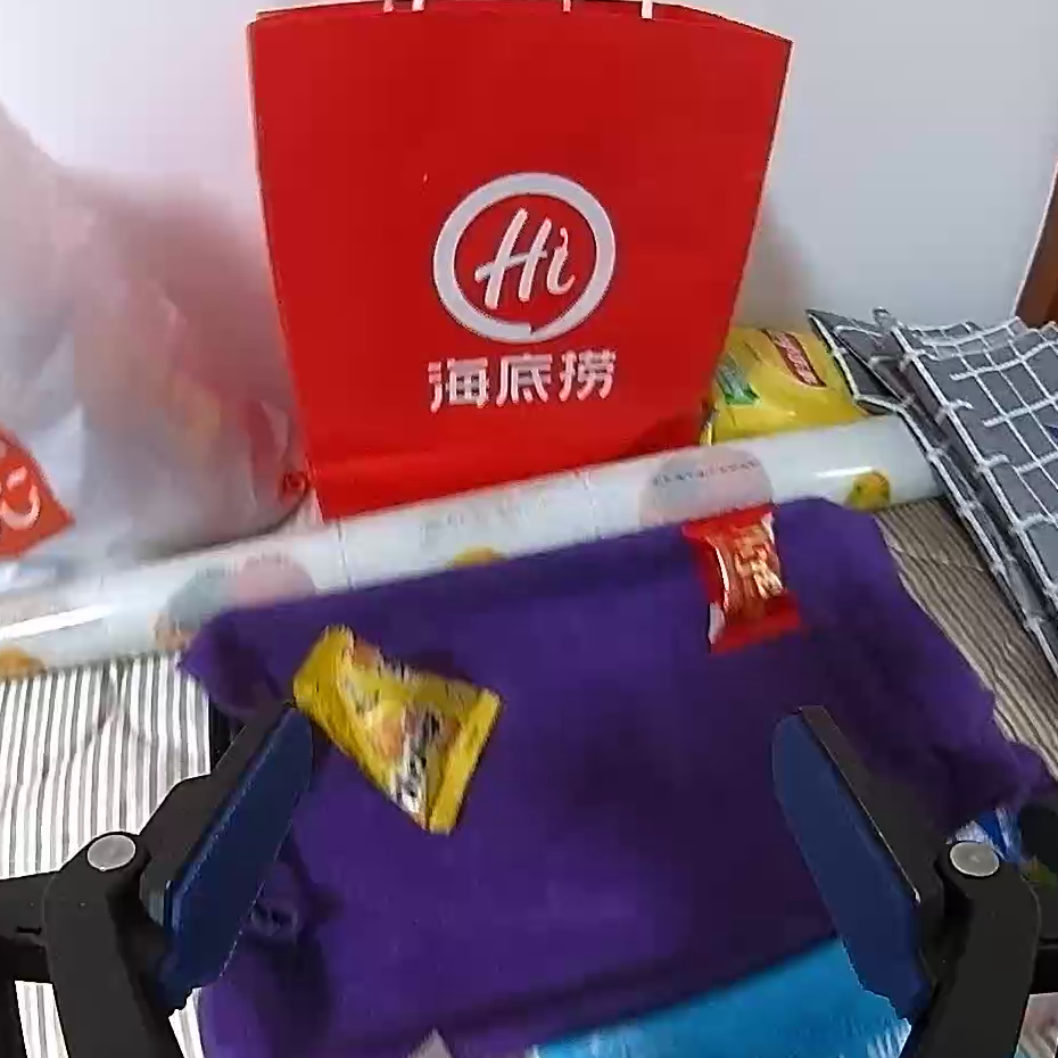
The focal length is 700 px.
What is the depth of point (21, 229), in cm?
19.3
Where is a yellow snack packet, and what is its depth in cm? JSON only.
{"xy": [405, 732], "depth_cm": 25.6}
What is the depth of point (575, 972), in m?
0.224
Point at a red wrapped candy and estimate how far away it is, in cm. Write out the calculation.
Pixel: (746, 578)
Opposite edges: (728, 516), (757, 641)
Apparent span = √((757 − 728)² + (641 − 516)²) = 128 px
Real span ≈ 6.6 cm
Depth = focal length × real span / apparent span = 700 × 6.6 / 128 = 36.1 cm
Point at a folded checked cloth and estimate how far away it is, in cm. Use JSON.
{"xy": [1042, 481], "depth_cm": 40.3}
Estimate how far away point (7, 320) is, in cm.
19.7
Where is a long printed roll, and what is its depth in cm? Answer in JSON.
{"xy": [416, 538], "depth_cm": 32.4}
